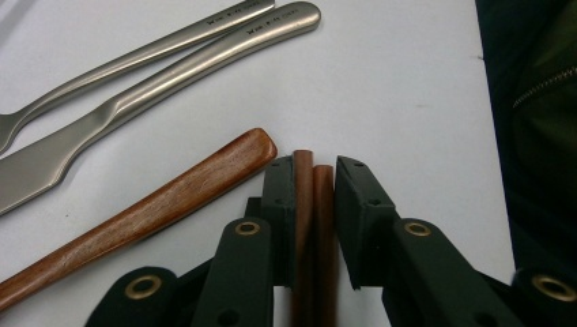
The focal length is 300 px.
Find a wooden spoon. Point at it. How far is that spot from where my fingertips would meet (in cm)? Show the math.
Where the fingertips would meet: at (315, 180), depth ≈ 11.2 cm
Wooden spoon: at (149, 210), depth ≈ 10.3 cm
Ahead = object depth − fingertip depth = 10.3 − 11.2 = -0.9 cm
Right of the fingertips ≈ -5.9 cm
Down from the fingertips ≈ 1.0 cm
Straight-line distance = √(ahead² + right² + down²) = √((-0.9)² + (-5.9)² + 1.0²) = 6.1 cm
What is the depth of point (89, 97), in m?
0.128
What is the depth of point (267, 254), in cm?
6.1
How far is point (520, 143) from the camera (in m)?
0.192
